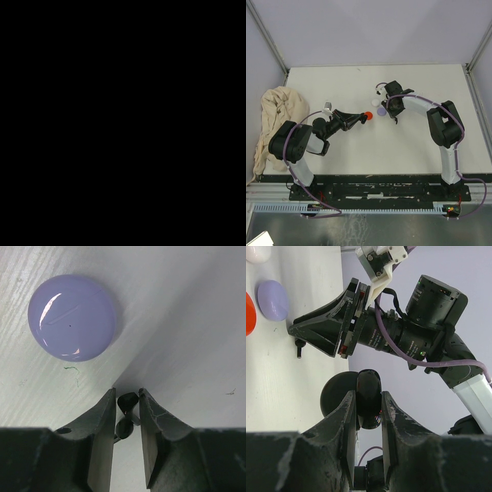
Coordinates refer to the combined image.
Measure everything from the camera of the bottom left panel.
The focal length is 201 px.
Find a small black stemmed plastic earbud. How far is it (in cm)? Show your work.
Location: (128, 398)
Opposite edges: (126, 438), (130, 393)
Size in pixels = √((130 - 126)² + (438 - 393)²) = 45 px
Real size ≈ 3.5 cm
Depth = focal length · real size / size in pixels = 201 · 3.5 / 45 = 15.6 cm
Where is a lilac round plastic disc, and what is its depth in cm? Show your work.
Location: (72, 316)
Opposite edges: (28, 318), (116, 318)
Size in pixels = 116 - 28 = 88 px
Real size ≈ 4.8 cm
Depth = focal length · real size / size in pixels = 201 · 4.8 / 88 = 11.0 cm
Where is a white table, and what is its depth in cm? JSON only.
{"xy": [212, 323], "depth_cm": 13.3}
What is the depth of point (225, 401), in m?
0.163
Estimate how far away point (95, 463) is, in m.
0.056
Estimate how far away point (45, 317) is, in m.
0.107
